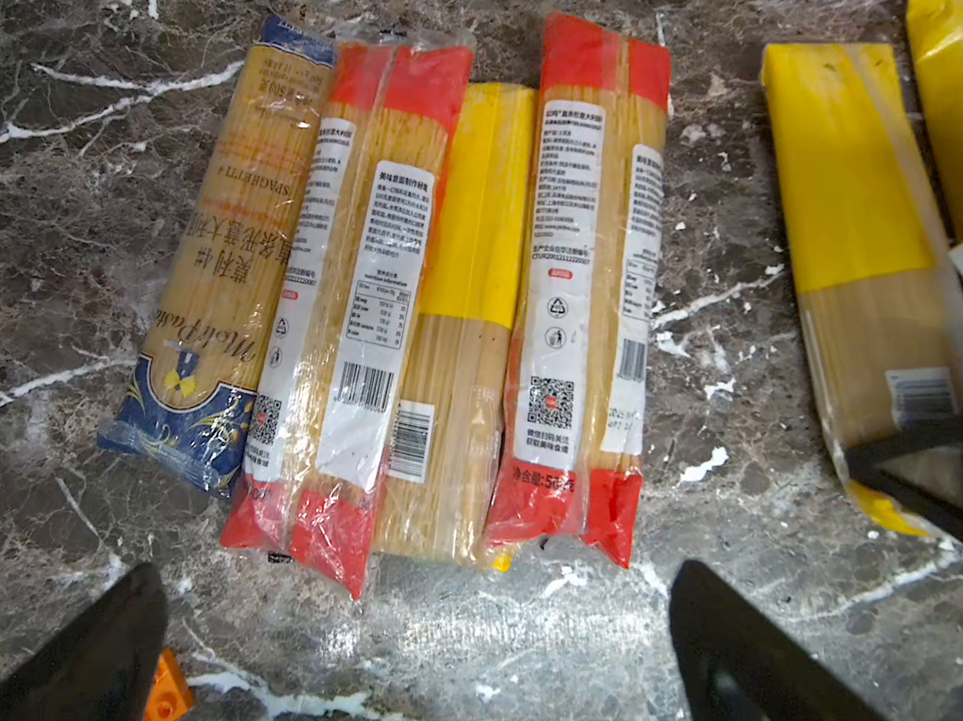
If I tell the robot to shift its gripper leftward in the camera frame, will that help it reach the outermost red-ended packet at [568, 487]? no
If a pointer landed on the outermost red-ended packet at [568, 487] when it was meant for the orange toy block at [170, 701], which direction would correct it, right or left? left
